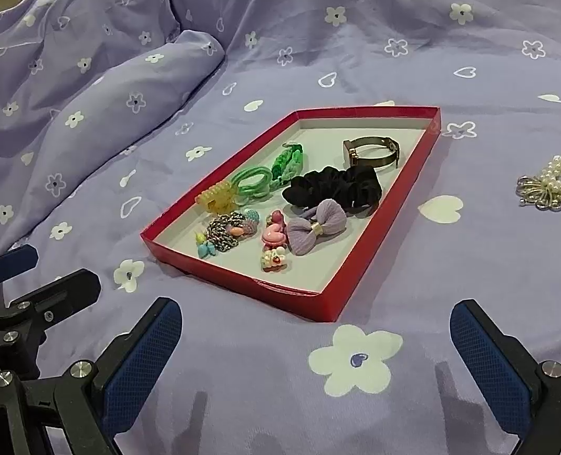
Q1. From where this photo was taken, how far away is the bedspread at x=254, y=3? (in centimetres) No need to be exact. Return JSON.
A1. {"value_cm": 62}

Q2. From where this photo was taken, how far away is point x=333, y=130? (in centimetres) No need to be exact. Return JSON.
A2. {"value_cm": 42}

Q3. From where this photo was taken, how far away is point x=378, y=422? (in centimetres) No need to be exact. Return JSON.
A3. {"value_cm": 11}

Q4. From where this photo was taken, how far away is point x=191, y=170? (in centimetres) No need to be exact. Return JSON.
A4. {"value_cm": 45}

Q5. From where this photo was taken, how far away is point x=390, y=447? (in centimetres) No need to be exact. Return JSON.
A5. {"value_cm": 10}

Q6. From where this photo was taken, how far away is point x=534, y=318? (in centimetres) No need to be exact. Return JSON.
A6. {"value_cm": 13}

